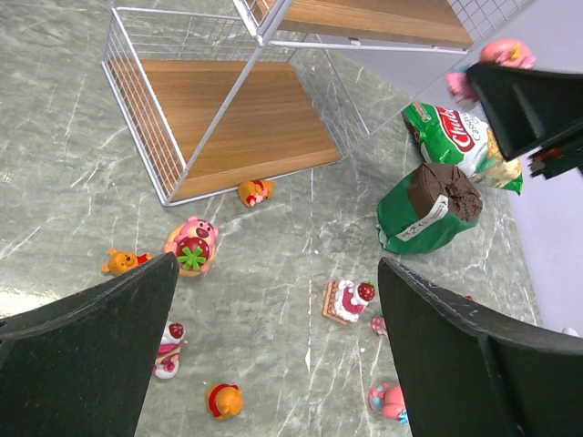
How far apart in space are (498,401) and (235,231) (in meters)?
0.387

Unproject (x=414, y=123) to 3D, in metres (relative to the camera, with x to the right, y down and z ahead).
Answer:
(0.252, -0.198, 0.722)

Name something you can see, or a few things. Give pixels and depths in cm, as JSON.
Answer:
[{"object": "green pouch", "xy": [428, 214], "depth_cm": 49.3}]

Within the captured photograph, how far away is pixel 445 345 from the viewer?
0.083 meters

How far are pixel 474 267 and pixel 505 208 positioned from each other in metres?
0.264

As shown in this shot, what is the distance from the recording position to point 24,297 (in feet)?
0.989

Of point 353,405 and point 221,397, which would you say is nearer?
point 221,397

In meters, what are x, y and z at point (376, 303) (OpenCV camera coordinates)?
(0.124, 0.119, 0.513)

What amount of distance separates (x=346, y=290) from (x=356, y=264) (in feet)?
0.286

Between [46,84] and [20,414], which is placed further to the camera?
[46,84]

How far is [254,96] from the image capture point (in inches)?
20.56

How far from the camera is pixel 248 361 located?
383 mm

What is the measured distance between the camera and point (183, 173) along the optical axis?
33.8 centimetres

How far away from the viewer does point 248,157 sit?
47.3 centimetres

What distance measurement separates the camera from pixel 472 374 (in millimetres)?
71

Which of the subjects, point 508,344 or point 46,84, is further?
point 46,84

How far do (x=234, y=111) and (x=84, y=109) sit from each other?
0.183 metres

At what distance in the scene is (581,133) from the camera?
238 mm
